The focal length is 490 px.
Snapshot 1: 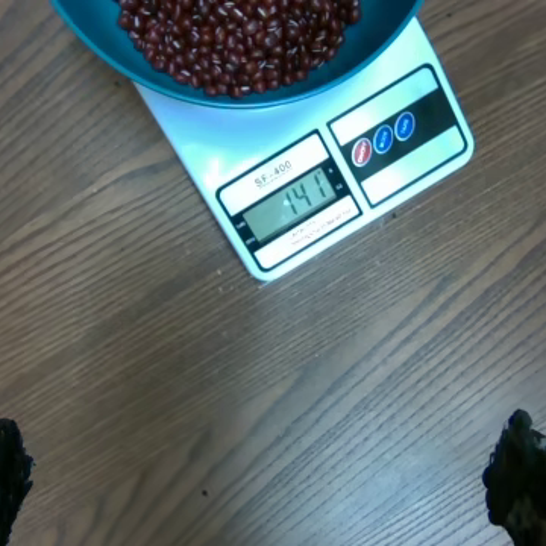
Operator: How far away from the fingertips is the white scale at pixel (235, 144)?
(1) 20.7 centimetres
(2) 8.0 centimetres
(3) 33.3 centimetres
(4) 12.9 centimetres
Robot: 1
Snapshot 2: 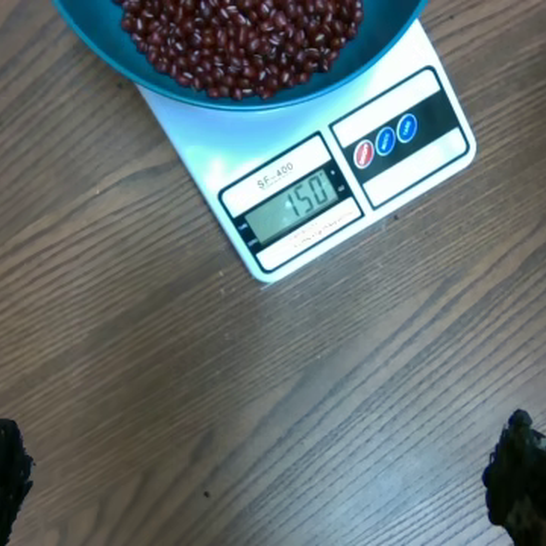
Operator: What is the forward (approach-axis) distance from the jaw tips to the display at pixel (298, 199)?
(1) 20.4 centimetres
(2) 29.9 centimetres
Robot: 1
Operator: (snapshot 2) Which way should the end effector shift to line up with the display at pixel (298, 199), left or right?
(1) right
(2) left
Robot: 1
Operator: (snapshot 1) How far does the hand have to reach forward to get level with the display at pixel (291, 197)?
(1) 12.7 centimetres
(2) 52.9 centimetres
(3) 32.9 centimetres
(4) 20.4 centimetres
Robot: 4
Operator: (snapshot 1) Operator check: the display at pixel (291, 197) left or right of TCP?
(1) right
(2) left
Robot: 1
